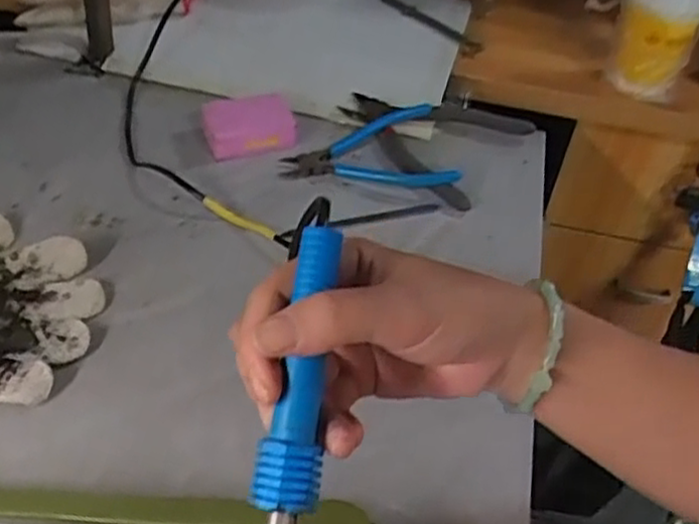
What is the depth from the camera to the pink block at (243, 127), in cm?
66.4
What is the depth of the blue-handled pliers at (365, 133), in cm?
65.8
